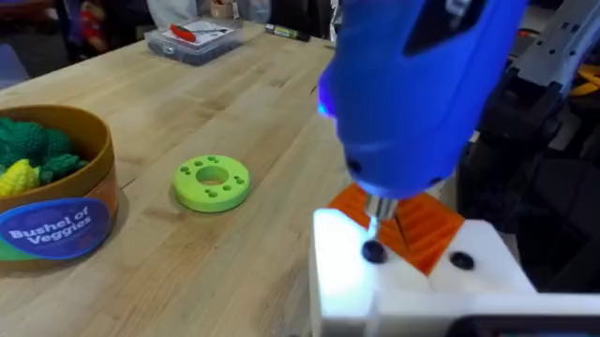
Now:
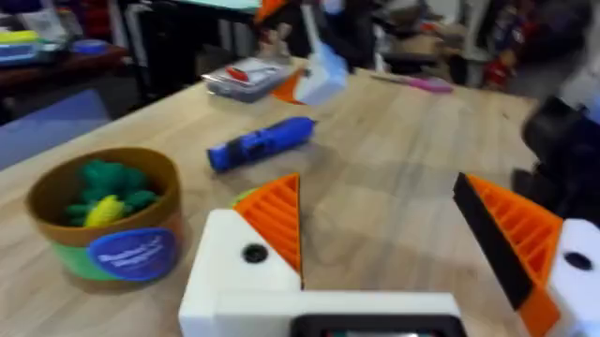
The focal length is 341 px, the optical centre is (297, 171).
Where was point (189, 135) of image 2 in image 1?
[126, 97]
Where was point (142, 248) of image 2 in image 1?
[66, 221]
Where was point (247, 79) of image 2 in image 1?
[193, 39]
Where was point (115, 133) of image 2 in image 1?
[34, 92]
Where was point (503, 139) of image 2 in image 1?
hidden
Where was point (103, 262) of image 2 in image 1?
[16, 239]
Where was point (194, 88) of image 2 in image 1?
[133, 47]
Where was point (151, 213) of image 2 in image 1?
[75, 181]
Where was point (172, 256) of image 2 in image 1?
[105, 230]
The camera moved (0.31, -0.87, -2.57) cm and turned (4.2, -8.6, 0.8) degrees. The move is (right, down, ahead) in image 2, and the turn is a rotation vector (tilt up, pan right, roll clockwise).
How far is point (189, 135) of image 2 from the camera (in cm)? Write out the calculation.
Match in image 1: (126, 97)
Lens distortion: small
Corrected for the turn = (126, 97) rotated by (-4.2, 8.6, -0.8) degrees = (187, 128)
Shift in y = 128 − 135 = -7 px, too small to triangulate
Estimated depth ≈ 62.4 cm
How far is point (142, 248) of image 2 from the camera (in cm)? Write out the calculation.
Match in image 1: (66, 221)
Lens distortion: small
Corrected for the turn = (66, 221) rotated by (-4.2, 8.6, -0.8) degrees = (133, 244)
Shift in x = 133 − 142 = -9 px, too small to triangulate
Estimated depth ≈ 32.0 cm
